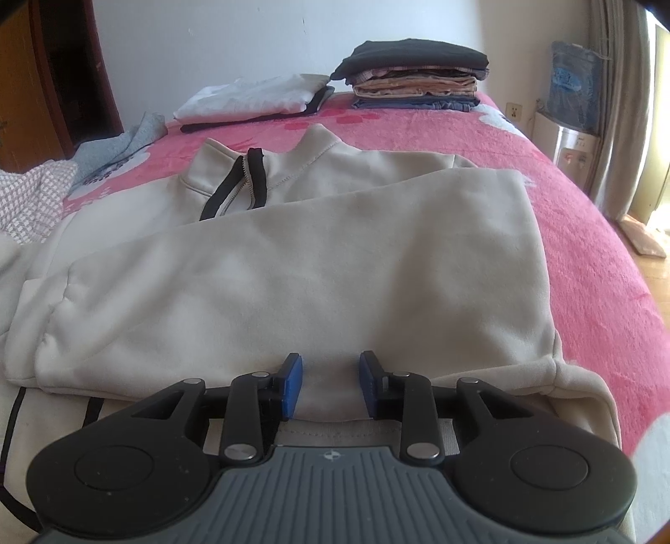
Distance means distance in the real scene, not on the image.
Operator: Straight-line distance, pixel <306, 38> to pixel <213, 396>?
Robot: The vector from pixel <306, 38> to pixel <213, 396> has a length of 152.0 centimetres.
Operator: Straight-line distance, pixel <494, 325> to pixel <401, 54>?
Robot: The vector from pixel <494, 325> to pixel <401, 54> has a length of 49.6 centimetres.
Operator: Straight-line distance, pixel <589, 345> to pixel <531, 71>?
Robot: The vector from pixel <589, 345> to pixel <531, 71> has a length of 154.8 centimetres.
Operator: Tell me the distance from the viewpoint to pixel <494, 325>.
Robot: In this image, the depth of pixel <494, 325> is roughly 13.5 centimetres.
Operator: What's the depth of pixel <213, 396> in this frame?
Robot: Looking through the camera, pixel <213, 396> is about 8.1 centimetres away.
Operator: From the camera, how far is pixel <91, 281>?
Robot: In this image, the depth of pixel <91, 281> is roughly 20.0 centimetres.
